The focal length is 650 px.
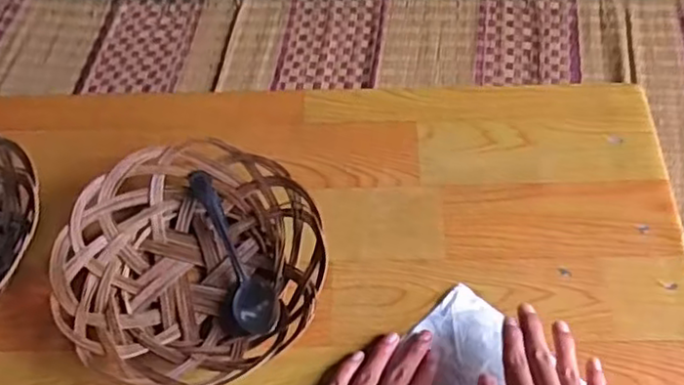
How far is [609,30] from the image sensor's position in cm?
117.1

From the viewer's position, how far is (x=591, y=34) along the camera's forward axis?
1.169 metres

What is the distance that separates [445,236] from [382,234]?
2.35 inches

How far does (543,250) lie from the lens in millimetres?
610

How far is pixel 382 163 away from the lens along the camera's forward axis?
0.678m

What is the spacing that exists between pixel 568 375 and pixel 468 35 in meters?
0.813

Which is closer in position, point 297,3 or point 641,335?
point 641,335

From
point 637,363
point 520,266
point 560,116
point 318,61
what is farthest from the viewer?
point 318,61

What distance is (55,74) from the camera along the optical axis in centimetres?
118.5

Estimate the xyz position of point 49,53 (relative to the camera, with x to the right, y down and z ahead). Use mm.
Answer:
(-533, -251, 1216)

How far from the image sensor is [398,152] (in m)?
0.684

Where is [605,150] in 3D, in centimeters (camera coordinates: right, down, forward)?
(26.8, -4.1, 66.6)

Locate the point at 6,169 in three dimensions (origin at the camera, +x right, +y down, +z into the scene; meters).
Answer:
(-0.333, -0.022, 0.654)

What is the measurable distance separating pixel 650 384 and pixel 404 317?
0.215 meters

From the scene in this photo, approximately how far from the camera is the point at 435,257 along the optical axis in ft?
1.994

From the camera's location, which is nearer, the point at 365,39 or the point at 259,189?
the point at 259,189

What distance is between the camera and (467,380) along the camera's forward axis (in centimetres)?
53.9

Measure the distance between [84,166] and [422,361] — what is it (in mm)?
414

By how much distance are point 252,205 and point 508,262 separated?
0.819ft

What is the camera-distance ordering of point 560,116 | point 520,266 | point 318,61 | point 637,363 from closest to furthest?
point 637,363 → point 520,266 → point 560,116 → point 318,61

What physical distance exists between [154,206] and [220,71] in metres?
0.586

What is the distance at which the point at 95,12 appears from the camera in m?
1.265

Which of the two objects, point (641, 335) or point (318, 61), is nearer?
point (641, 335)
